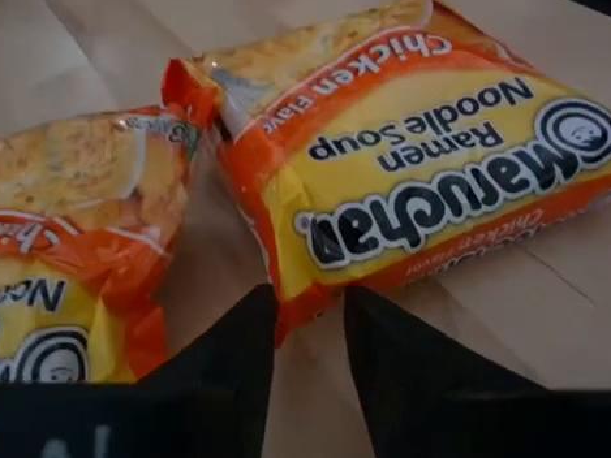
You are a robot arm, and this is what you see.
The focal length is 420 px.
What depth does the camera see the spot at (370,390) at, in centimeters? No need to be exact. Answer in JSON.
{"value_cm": 9}
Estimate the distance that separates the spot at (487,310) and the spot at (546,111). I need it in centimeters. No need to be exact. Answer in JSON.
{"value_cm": 6}
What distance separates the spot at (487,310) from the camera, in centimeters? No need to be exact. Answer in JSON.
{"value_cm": 13}
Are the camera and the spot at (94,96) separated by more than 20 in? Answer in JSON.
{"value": false}
